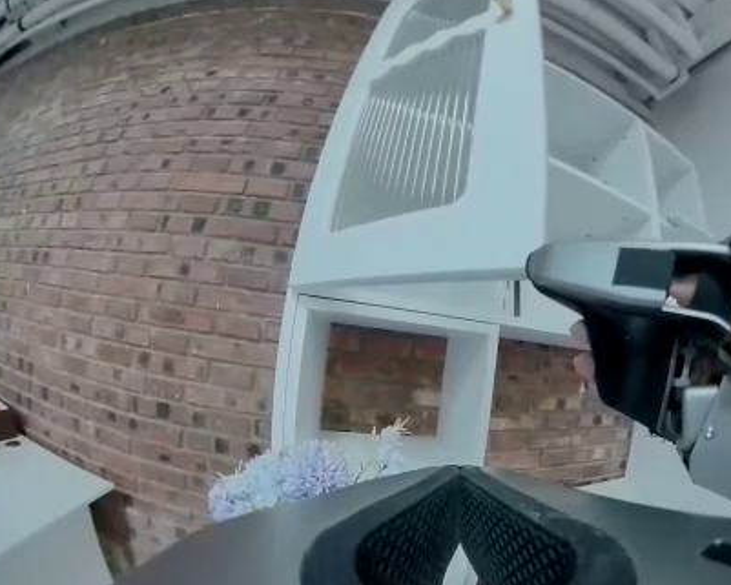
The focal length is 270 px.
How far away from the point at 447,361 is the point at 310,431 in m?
0.303

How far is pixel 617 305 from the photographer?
0.092 m

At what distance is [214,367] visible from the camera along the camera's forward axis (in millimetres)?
649

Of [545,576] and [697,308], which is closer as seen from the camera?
[545,576]

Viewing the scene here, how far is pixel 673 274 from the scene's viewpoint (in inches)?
2.84

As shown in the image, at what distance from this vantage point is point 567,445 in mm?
587

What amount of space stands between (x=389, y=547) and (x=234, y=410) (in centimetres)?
68.8

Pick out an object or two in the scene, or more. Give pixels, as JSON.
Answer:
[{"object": "cabinet door", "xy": [429, 128]}]

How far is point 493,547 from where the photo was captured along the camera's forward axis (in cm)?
6.2

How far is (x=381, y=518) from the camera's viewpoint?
6.2 cm

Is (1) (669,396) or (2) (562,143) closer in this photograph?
(1) (669,396)

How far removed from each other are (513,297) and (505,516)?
23.75 inches

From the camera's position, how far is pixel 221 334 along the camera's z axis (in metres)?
0.662

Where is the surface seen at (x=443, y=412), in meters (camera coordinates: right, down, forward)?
(0.152, 0.248, 0.514)

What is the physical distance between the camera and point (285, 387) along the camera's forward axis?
346mm

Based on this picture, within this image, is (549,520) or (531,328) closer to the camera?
(549,520)

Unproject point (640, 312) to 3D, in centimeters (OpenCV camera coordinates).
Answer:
(12.0, 0.5, 8.3)

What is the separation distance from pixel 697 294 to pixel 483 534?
0.451 ft
